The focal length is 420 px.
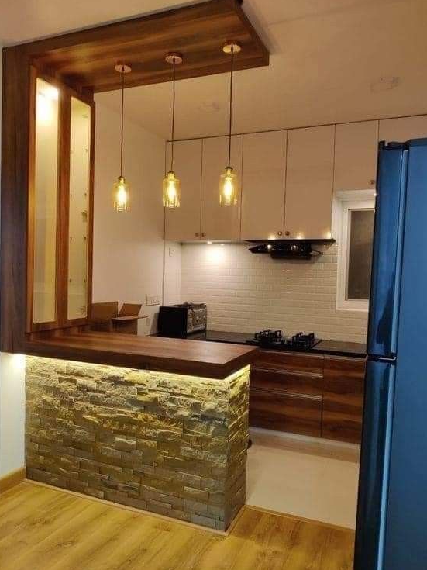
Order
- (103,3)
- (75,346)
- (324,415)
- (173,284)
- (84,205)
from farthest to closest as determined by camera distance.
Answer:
(173,284) → (324,415) → (84,205) → (75,346) → (103,3)

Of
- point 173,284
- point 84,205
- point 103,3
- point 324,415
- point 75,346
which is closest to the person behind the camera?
point 103,3

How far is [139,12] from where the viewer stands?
2.21 metres

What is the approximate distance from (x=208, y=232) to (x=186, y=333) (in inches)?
40.9

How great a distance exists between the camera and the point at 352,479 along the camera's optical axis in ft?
10.2

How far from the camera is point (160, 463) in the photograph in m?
2.51

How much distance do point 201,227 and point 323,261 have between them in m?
1.26

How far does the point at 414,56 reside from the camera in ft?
8.47

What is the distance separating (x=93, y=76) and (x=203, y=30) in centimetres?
96

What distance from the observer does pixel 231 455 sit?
2406 millimetres

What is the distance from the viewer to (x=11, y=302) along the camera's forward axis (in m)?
2.66

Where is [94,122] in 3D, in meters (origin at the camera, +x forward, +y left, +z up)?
(3.08, 0.86, 1.18)

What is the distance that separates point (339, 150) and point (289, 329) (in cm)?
175

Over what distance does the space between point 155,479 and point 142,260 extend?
2.19 meters

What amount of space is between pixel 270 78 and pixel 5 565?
325 cm

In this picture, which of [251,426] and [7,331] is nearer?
[7,331]

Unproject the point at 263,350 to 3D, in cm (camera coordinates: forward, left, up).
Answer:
(387, -45, -60)

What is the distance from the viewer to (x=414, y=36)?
238 cm

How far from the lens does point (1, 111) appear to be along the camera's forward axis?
2.66 metres

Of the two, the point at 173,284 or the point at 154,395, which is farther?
the point at 173,284

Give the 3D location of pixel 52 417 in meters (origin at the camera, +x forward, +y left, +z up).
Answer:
(2.83, 1.08, -0.89)

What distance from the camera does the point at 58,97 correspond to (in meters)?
2.78
